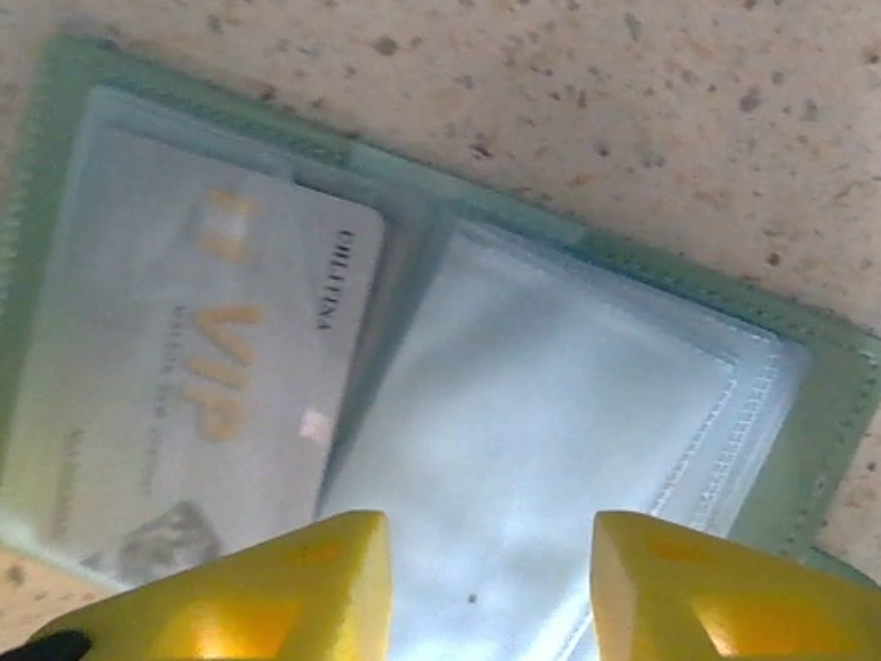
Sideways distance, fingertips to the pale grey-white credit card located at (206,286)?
5.1 cm to the left

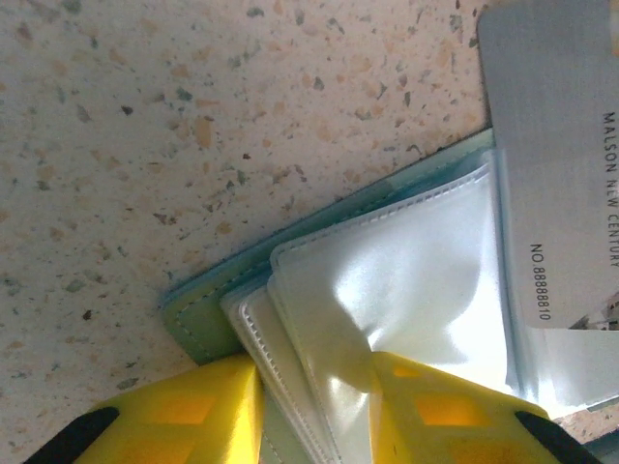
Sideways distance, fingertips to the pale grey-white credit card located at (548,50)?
5.0 cm to the right

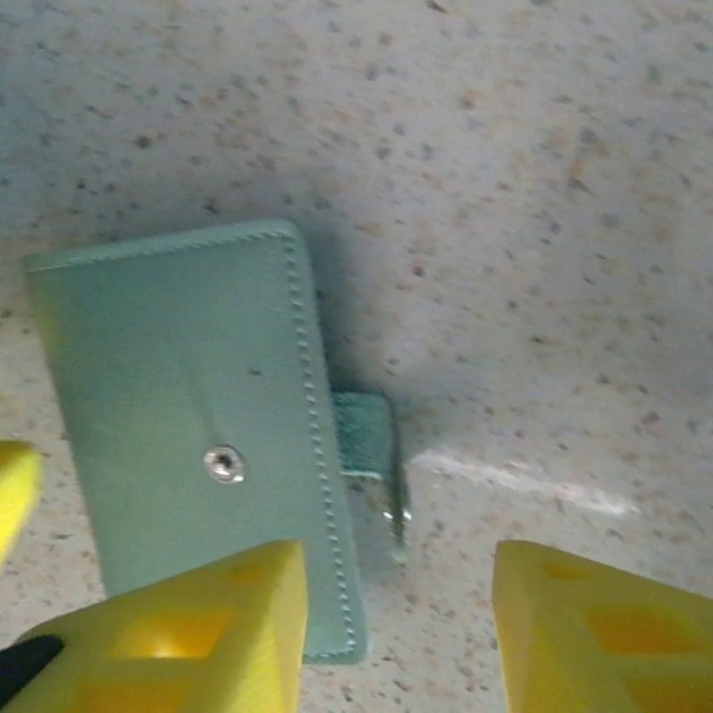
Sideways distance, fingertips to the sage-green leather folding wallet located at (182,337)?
4.8 cm to the left

